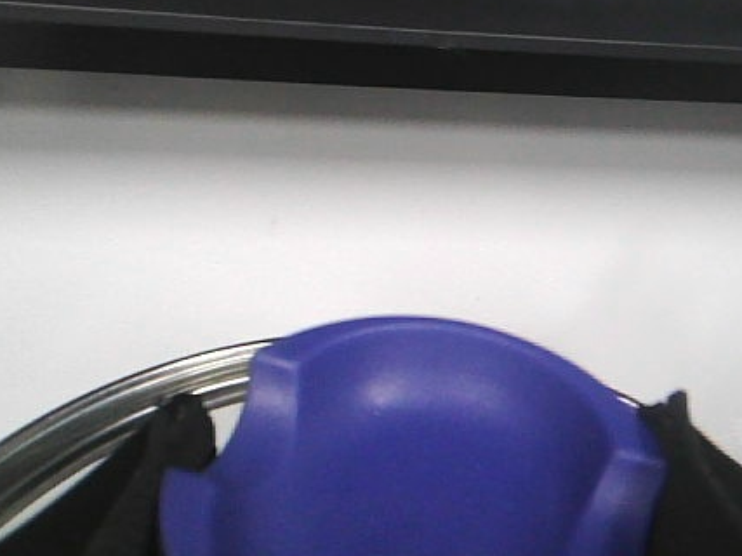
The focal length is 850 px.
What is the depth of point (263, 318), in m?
0.407
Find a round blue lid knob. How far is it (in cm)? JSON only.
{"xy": [426, 494], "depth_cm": 11.2}
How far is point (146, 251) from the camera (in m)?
0.387
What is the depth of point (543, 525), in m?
0.108
